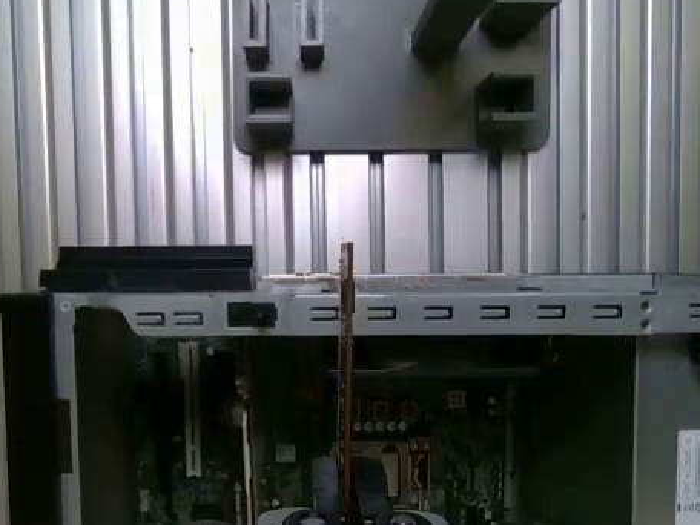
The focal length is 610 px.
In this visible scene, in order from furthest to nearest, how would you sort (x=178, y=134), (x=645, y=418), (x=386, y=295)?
1. (x=178, y=134)
2. (x=645, y=418)
3. (x=386, y=295)

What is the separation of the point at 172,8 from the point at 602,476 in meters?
0.37

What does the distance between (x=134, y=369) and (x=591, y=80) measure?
354 millimetres

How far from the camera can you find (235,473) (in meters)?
0.39

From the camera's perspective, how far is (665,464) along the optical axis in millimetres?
264

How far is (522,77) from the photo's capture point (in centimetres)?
37.3

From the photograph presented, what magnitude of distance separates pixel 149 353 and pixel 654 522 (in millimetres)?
291

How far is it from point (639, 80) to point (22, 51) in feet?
1.34

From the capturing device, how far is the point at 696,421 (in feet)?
0.87

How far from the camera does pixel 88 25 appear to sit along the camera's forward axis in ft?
1.29

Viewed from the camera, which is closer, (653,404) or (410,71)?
(653,404)

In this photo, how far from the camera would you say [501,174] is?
1.361 ft

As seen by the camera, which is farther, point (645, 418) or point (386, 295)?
point (645, 418)

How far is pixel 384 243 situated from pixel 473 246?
0.06 m

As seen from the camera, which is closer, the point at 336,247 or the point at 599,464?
the point at 599,464

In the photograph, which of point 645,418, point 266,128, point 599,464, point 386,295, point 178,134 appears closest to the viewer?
point 386,295

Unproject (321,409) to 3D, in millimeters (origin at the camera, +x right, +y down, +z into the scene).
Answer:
(-19, 96, 394)

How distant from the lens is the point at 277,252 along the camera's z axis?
0.40 metres

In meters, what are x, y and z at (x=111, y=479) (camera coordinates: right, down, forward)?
(-0.124, 0.113, 0.300)

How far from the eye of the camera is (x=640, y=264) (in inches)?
16.56

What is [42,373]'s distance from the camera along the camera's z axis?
23.1cm

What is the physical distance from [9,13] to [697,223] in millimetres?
476

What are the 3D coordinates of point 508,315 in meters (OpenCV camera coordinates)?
(0.062, 0.021, 0.242)
